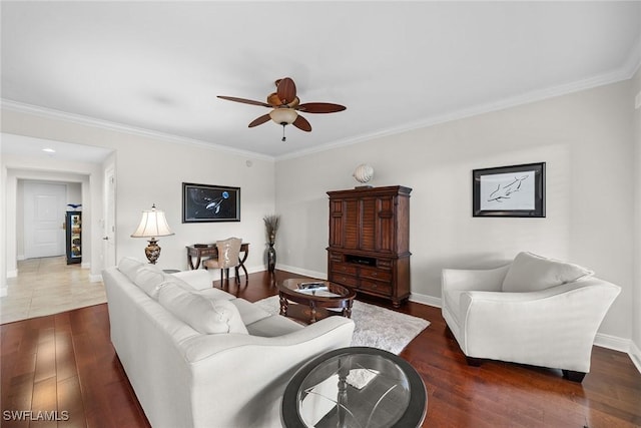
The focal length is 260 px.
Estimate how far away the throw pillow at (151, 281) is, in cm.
175.6
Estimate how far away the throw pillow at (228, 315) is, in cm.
124.4
